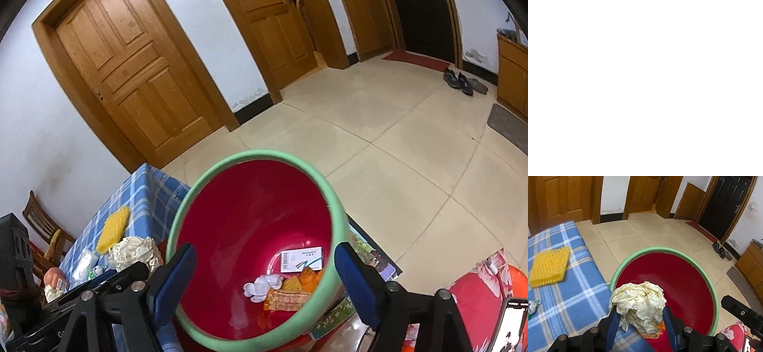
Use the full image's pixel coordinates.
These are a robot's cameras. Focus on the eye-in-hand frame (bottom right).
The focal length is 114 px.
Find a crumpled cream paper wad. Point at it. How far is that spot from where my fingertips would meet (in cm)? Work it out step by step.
Where the fingertips would meet: pixel (642, 309), depth ~ 13.1 cm
Crumpled cream paper wad: pixel (639, 299), depth ~ 10.3 cm
Ahead = object depth - fingertip depth = 10.3 - 13.1 = -2.8 cm
Right of the fingertips ~ -0.3 cm
Down from the fingertips ~ -1.6 cm
Distance = sqrt(ahead**2 + right**2 + down**2) = sqrt((-2.8)**2 + (-0.3)**2 + (-1.6)**2) = 3.2 cm
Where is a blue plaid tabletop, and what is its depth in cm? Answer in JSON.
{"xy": [557, 305], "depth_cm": 12.5}
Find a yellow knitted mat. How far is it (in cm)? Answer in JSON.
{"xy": [549, 266], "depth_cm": 14.0}
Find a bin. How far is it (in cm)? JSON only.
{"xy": [715, 303], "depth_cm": 21.7}
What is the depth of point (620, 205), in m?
1.300
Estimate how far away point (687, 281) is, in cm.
30.3
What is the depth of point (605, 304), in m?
0.146
